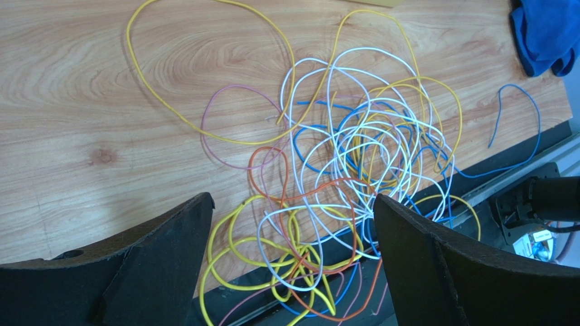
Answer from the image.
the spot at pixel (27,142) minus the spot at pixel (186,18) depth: -5 cm
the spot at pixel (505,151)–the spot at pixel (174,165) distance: 47 cm
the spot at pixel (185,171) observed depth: 22 cm
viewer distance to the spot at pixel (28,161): 18 cm
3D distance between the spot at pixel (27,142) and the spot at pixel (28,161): 1 cm
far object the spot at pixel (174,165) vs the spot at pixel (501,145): The spot at pixel (501,145)
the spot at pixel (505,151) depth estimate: 44 cm
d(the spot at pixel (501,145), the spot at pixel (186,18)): 45 cm
